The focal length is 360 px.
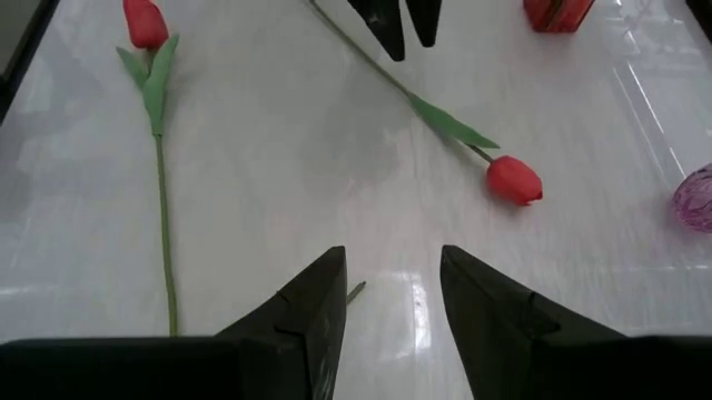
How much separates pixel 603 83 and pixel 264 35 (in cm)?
36.5

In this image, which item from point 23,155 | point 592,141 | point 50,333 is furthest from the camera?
point 592,141

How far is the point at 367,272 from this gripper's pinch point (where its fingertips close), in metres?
0.167

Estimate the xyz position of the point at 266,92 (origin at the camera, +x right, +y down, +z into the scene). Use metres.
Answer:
(-0.089, -0.103, 0.335)

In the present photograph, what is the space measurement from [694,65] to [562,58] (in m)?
0.162

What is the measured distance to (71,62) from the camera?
329 mm

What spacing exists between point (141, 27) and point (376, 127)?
225 millimetres

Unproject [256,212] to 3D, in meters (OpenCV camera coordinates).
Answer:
(-0.083, 0.008, 0.284)

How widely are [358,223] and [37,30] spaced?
1.188 feet

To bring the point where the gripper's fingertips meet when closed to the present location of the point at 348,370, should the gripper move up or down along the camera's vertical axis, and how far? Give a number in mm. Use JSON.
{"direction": "down", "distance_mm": 96}

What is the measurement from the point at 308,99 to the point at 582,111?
276 mm

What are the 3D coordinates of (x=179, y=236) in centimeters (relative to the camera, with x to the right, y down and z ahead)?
(-13.8, 2.6, 27.1)

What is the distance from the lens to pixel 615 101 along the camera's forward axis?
1.225 ft

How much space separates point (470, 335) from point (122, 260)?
0.266 metres

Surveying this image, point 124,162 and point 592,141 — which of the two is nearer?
point 124,162

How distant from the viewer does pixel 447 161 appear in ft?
1.054

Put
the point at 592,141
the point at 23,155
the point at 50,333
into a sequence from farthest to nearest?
the point at 592,141 → the point at 23,155 → the point at 50,333

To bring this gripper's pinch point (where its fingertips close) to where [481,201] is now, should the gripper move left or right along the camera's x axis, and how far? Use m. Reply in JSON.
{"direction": "right", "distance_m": 0.093}

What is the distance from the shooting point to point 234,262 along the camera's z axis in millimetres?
266

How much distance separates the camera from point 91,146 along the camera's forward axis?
11.62 inches

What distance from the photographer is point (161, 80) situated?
12.30 inches

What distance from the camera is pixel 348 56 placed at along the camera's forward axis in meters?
0.364

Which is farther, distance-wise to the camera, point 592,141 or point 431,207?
point 592,141

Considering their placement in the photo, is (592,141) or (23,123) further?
(592,141)

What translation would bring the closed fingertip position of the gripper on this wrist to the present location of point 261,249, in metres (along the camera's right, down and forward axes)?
(-0.086, 0.017, 0.163)

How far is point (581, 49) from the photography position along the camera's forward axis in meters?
0.402

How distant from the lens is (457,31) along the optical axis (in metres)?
0.395
